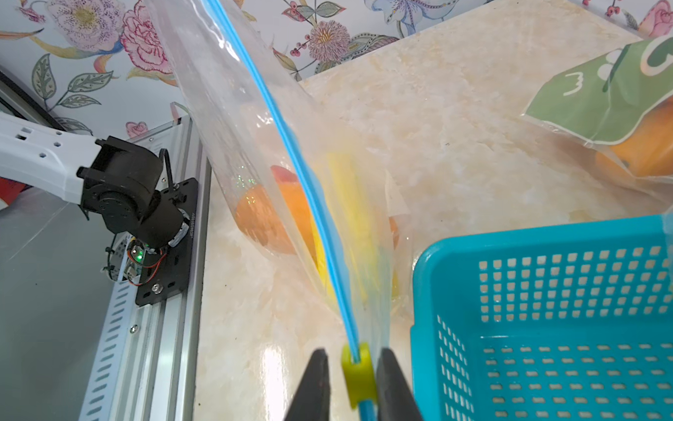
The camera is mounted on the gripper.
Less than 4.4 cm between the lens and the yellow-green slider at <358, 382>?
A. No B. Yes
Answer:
A. No
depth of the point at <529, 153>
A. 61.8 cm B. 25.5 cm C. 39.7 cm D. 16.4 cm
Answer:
C. 39.7 cm
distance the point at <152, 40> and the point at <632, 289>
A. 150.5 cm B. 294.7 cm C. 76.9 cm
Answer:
C. 76.9 cm
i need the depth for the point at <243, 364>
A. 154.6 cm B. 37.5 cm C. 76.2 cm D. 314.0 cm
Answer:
B. 37.5 cm
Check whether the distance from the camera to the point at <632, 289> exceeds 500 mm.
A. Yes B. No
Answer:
B. No
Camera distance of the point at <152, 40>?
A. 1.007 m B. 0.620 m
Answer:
B. 0.620 m
